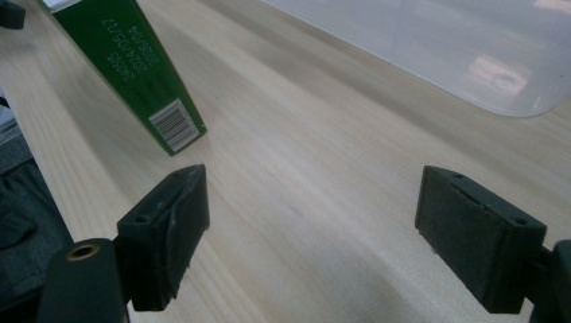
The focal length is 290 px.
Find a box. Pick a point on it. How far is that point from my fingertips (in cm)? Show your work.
Where the fingertips would meet: pixel (307, 183), depth ≈ 11.2 cm
Box: pixel (105, 24), depth ≈ 11.0 cm
Forward = object depth − fingertip depth = 11.0 − 11.2 = -0.2 cm
Right of the fingertips ≈ -7.7 cm
Down from the fingertips ≈ -6.0 cm
Total distance = √(forward² + right² + down²) = √((-0.2)² + (-7.7)² + (-6.0)²) = 9.8 cm
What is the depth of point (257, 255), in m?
0.140
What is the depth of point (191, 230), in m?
0.085
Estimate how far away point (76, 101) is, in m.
0.216
